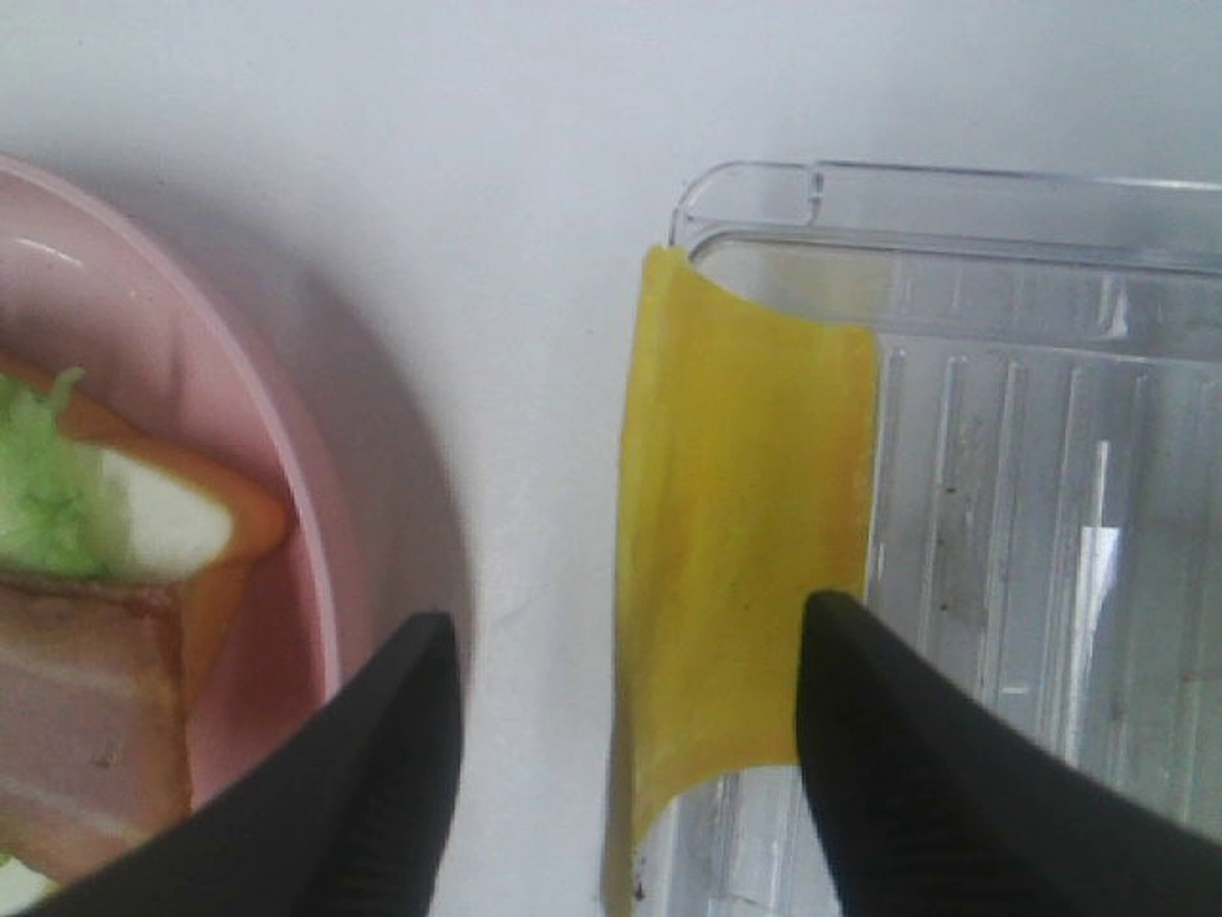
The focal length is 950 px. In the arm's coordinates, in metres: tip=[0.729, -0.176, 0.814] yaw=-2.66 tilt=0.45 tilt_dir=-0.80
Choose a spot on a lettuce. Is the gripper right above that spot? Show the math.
Lettuce: pixel (62, 516)
Where the gripper would land: (618, 664)
Error right in the picture ≈ -0.104 m
Error up in the picture ≈ 0.016 m
Picture right, in the arm's axes = (cos(yaw), sin(yaw)) = (cos(-2.66), sin(-2.66)) = (-0.886, -0.463)
Picture up, in the arm's axes = (-sin(yaw), cos(yaw)) = (0.463, -0.886)
Move = error right · picture right + error up · picture up = -0.104 · (-0.886, -0.463) + 0.016 · (0.463, -0.886) = (0.100, 0.034) m
Target = tip + move = (0.729, -0.176) + (0.100, 0.034) = (0.829, -0.142) m
Length of the move = √(0.100² + 0.034²) = 0.106 m
Lined up (within 0.02 m)? 0.106 ≥ 0.02, so no
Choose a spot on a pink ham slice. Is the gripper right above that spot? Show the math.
Pink ham slice: pixel (96, 778)
Where the gripper would land: (618, 664)
Error right in the picture ≈ -0.091 m
Error up in the picture ≈ -0.027 m
Picture right, in the arm's axes = (cos(yaw), sin(yaw)) = (cos(-2.66), sin(-2.66)) = (-0.886, -0.463)
Picture up, in the arm's axes = (-sin(yaw), cos(yaw)) = (0.463, -0.886)
Move = error right · picture right + error up · picture up = -0.091 · (-0.886, -0.463) + (-0.027) · (0.463, -0.886) = (0.068, 0.066) m
Target = tip + move = (0.729, -0.176) + (0.068, 0.066) = (0.797, -0.110) m
Length of the move = √(0.068² + 0.066²) = 0.095 m
Lined up (within 0.02 m)? 0.095 ≥ 0.02, so no
